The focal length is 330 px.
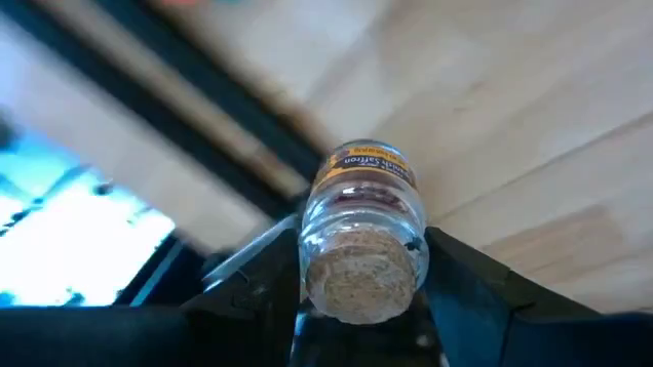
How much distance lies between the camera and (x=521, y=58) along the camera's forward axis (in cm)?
17.4

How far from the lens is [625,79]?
6.64 inches

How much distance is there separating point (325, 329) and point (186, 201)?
175 mm

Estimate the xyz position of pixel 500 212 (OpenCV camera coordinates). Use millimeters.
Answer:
(126, 21, 239)

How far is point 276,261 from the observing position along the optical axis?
79 millimetres

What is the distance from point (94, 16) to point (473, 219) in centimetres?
29.1

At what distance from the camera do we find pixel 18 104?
0.882 ft

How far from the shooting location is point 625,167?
19.7cm

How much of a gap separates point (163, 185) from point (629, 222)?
0.355 metres

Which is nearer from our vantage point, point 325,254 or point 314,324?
point 325,254

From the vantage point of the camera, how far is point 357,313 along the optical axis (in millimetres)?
88

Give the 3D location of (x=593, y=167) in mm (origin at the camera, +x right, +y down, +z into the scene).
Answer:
(165, -10, 202)

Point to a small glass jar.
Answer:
(363, 230)

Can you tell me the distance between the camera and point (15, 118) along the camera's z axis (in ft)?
0.932

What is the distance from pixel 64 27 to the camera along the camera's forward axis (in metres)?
0.213

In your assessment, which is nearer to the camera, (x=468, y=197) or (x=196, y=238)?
(x=468, y=197)

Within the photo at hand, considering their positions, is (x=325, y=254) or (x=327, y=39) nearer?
(x=325, y=254)
